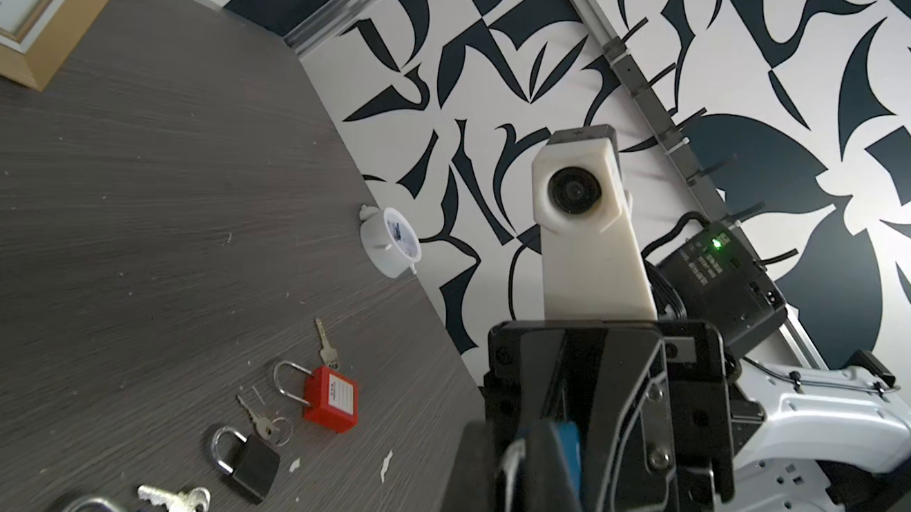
Operator: If the gripper's shell got scuffed by the red padlock at <329, 399>, which side, left or right in the camera's view, would the scuff least likely be on?
Robot: right
Operator: To approach the silver key at <186, 505> from the side facing the red padlock at <329, 399>, do I come in from the right or left, in the camera view?
Robot: right
Operator: Moving the black padlock at <250, 473> away from the photo's centre by pushing: which side is the pusher on, left or right?
Robot: right
Operator: Relative to the black padlock at <250, 473>, is a rightward gripper move in the camera view a move toward or away from it?
Robot: away from
